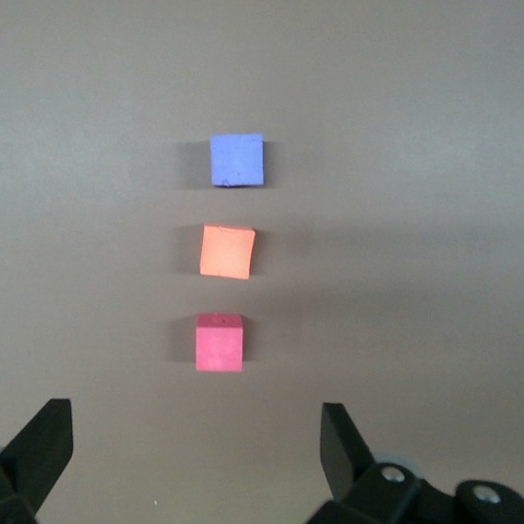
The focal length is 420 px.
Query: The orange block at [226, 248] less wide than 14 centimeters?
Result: yes
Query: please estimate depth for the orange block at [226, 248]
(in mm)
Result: about 530 millimeters
